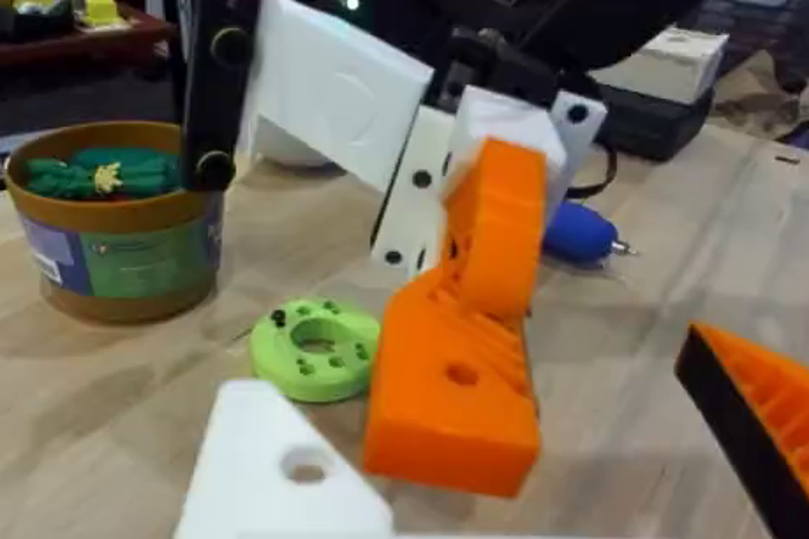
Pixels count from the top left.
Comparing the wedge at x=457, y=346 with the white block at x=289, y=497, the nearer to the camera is the white block.
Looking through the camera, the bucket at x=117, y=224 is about 391 millimeters away.
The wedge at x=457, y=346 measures 38 millimeters across.
